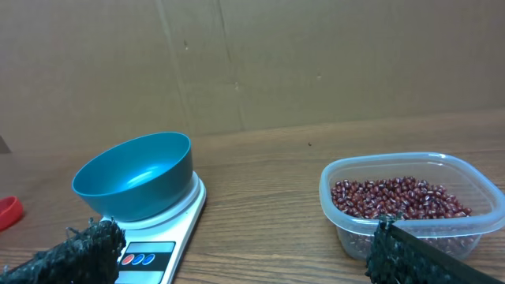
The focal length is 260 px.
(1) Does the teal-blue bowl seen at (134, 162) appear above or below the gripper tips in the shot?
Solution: Above.
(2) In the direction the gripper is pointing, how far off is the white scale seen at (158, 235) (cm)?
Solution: About 18.0 centimeters.
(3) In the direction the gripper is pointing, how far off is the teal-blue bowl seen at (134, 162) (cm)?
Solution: About 30.9 centimeters.
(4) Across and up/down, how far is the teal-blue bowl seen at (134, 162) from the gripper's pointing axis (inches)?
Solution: 7.9 inches to the left, then 5.7 inches down.
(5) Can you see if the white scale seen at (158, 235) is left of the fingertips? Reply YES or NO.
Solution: YES.
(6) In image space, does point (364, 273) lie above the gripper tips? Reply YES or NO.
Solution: NO.
